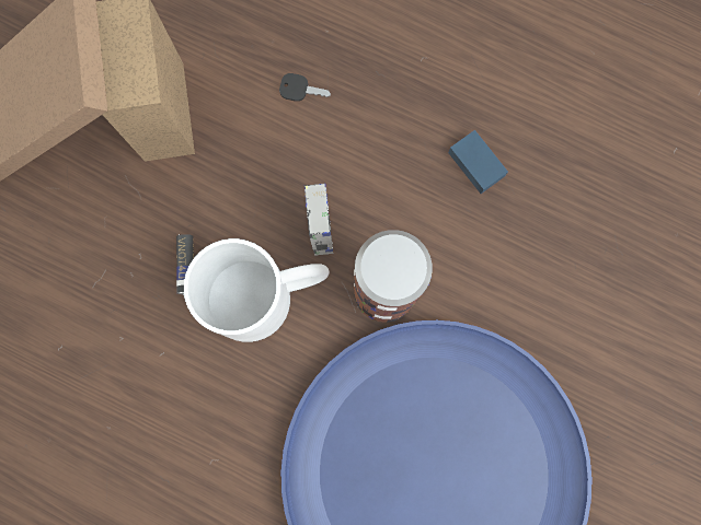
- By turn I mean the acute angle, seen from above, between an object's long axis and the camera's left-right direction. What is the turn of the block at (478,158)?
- 54 degrees.
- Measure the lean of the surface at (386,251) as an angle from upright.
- 90 degrees.
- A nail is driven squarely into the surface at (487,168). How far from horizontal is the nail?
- 90 degrees.
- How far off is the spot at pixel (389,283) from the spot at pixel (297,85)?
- 248 mm.
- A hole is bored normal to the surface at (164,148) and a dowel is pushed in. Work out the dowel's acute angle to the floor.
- 0 degrees.
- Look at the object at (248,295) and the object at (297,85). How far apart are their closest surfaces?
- 148 mm.
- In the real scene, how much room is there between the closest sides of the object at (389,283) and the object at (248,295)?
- 21 mm.
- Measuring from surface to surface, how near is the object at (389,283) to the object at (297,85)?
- 156 mm.
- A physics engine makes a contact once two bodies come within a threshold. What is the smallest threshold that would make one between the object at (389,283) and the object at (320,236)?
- 29 mm.
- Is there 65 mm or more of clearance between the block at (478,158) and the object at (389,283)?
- Yes.
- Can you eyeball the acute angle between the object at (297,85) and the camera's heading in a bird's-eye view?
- 78 degrees.
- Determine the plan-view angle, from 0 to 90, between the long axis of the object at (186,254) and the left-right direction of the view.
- 87 degrees.
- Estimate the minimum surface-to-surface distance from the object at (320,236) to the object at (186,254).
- 102 mm.
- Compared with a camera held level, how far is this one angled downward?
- 80 degrees.
